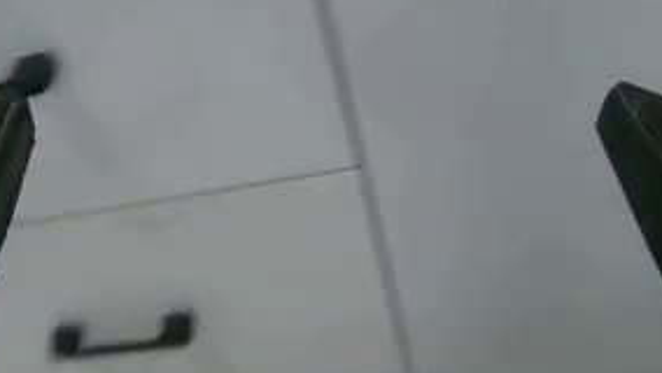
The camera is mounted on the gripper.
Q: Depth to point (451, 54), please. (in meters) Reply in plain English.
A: Looks like 0.367m.
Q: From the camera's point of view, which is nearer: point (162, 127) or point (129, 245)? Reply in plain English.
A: Pretty sure it's point (162, 127).
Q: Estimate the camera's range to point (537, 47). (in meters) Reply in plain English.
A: 0.367m, roughly.
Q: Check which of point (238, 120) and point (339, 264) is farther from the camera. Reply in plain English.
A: The more distant is point (339, 264).
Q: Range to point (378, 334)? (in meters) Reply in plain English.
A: I'd say 0.522m.
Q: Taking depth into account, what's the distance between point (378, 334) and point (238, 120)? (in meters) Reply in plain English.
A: The distance is about 0.203m.
